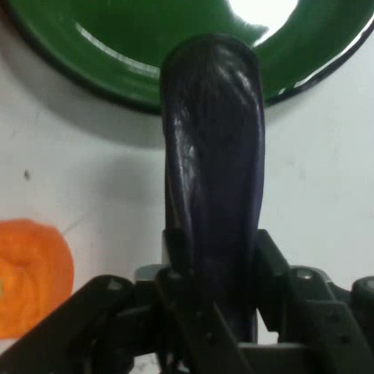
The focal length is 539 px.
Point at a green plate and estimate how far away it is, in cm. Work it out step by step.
Location: (110, 11)
Endpoints: (19, 30), (372, 30)
Size in the image = 372 - 19 = 353 px
Actual size: about 18.1 cm
Distance from the camera = focal length * actual size / size in the image = 539 * 18.1 / 353 = 27.6 cm
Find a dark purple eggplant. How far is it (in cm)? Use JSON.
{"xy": [212, 153], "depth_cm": 16.7}
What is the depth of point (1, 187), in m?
0.297
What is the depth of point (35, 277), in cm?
24.3
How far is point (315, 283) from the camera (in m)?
0.134
